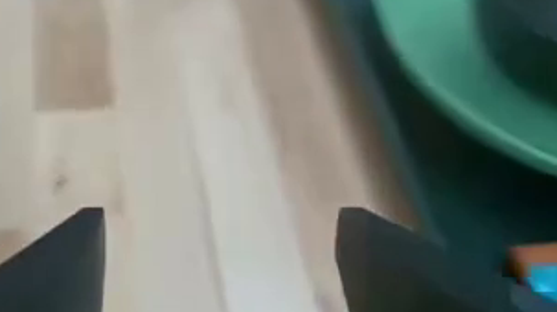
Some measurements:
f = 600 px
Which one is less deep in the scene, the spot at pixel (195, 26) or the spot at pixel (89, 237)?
spot at pixel (89, 237)

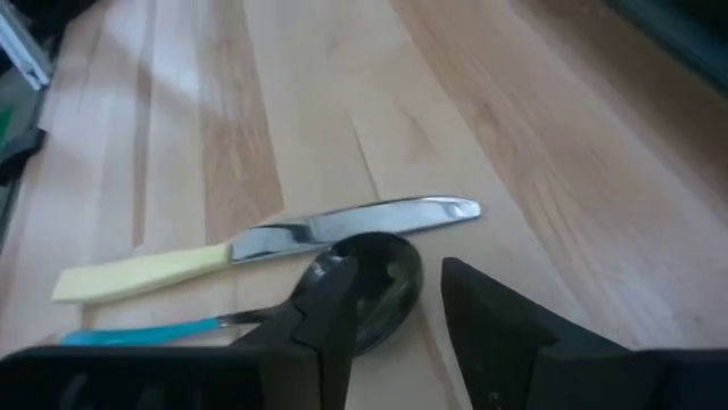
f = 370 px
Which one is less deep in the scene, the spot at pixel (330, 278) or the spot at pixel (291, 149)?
spot at pixel (330, 278)

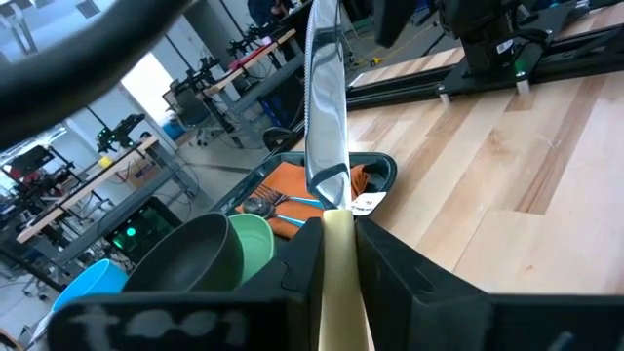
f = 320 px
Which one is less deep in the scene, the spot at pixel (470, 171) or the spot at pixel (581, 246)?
spot at pixel (581, 246)

